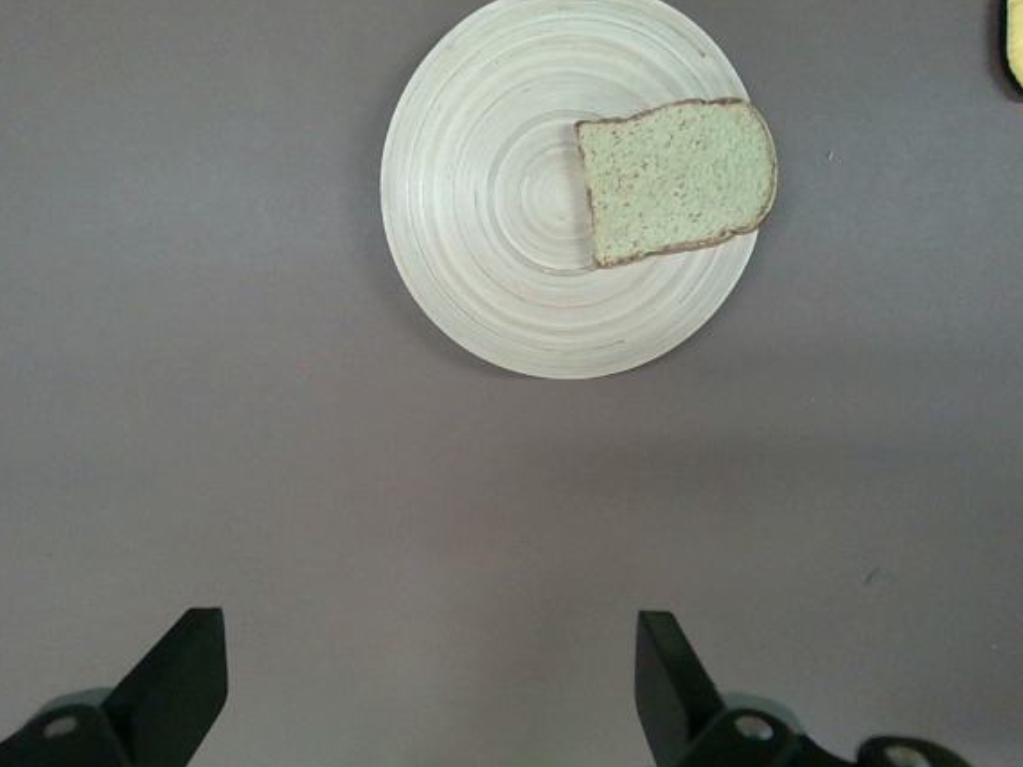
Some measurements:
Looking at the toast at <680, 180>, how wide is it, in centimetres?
14.3 cm wide.
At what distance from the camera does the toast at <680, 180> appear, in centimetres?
Its depth is about 54.1 cm.
